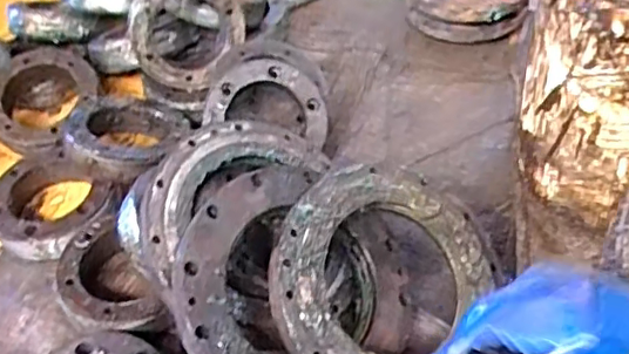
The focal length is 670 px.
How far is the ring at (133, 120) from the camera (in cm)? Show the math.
Opposite edges: (62, 130), (191, 129)
Real size ≈ 17.2 cm
Apparent size = √((191 − 62)² + (130 − 129)²) = 129 px
Depth = focal length × real size ÷ apparent size = 670 × 17.2 ÷ 129 = 89.3 cm
